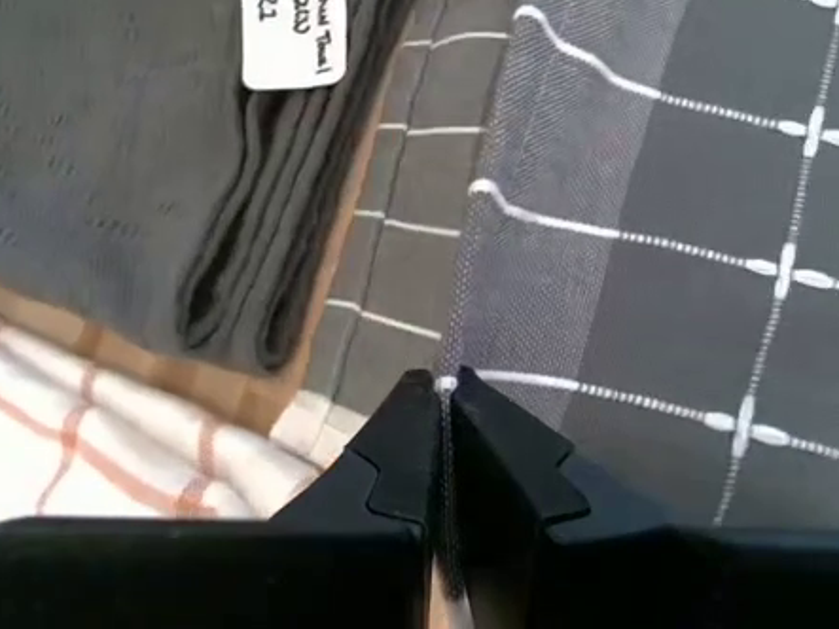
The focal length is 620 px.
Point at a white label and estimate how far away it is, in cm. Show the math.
Position in the image: (292, 17)
Endpoints: (243, 18), (345, 18)
Apparent size = 345 - 243 = 102 px
Physical size ≈ 3.4 cm
Depth = focal length × physical size / apparent size = 620 × 3.4 / 102 = 20.7 cm
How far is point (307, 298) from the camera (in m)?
0.21
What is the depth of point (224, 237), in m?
0.20
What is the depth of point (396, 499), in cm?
6.2
